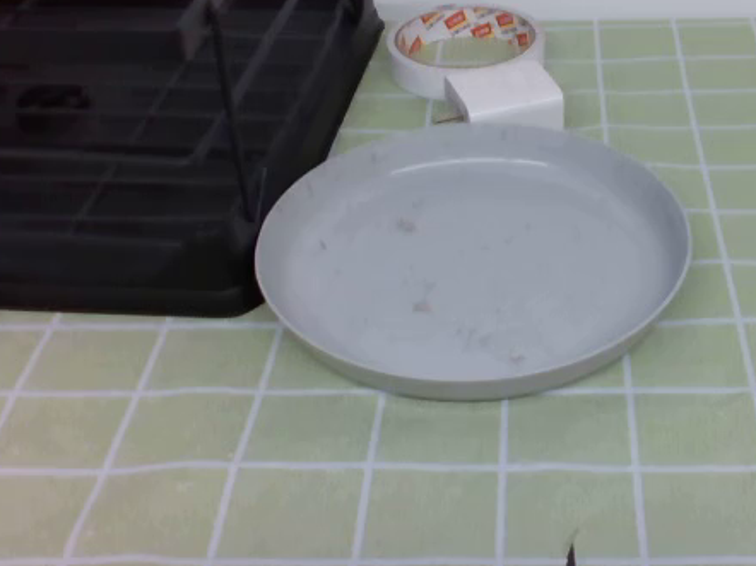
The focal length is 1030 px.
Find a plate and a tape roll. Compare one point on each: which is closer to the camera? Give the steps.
Plate: pixel (459, 260), depth ≈ 47.8 cm
Tape roll: pixel (440, 24), depth ≈ 65.4 cm
Comparison: 47.8 < 65.4
Closer to the camera: plate
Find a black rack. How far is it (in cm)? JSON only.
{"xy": [147, 118], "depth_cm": 55.2}
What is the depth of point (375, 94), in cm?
60.0
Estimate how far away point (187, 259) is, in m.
0.437
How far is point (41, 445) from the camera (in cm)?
39.5
